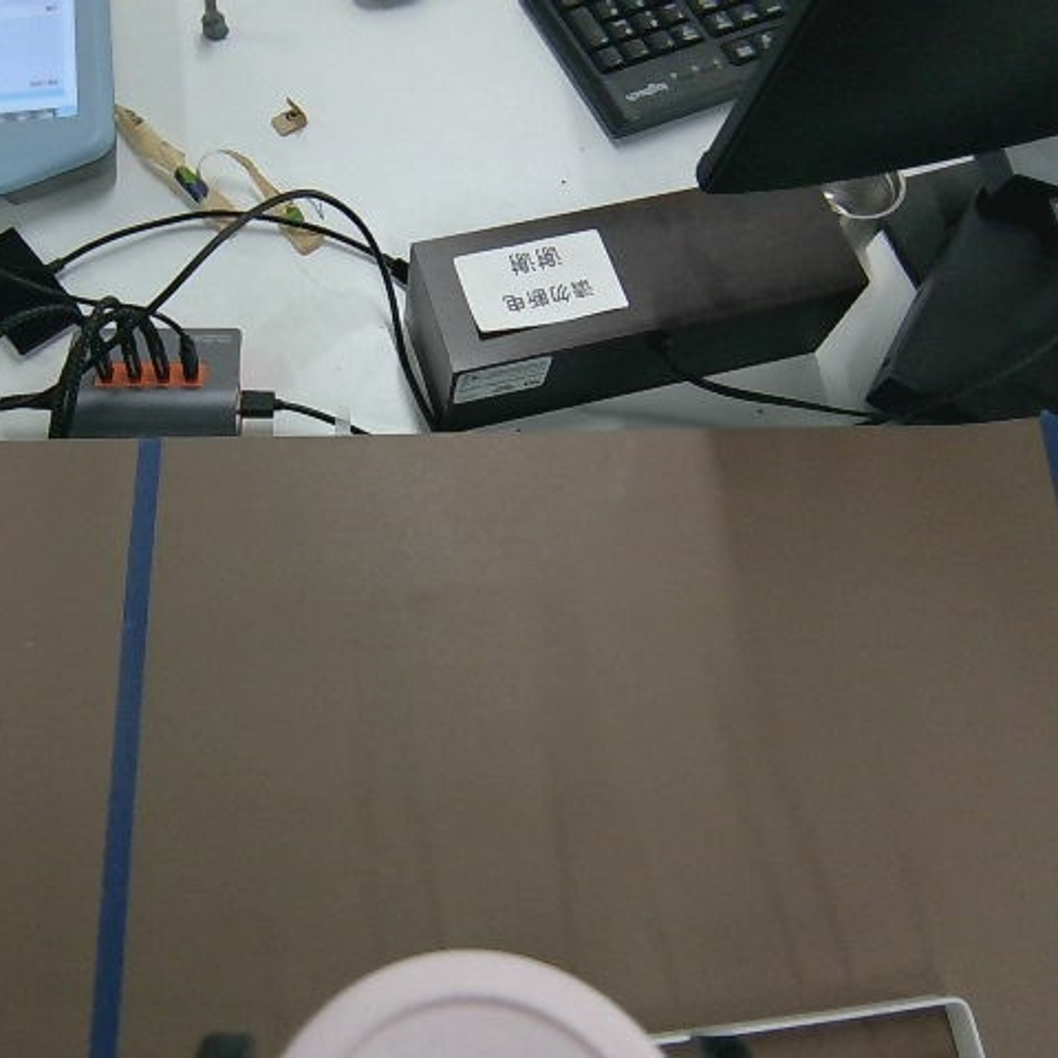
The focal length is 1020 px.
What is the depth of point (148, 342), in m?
0.52
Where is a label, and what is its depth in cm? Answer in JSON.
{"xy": [547, 281], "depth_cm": 52.2}
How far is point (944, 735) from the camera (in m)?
0.41
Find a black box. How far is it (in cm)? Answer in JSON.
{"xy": [739, 281], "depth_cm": 52.7}
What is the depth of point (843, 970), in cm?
37.3
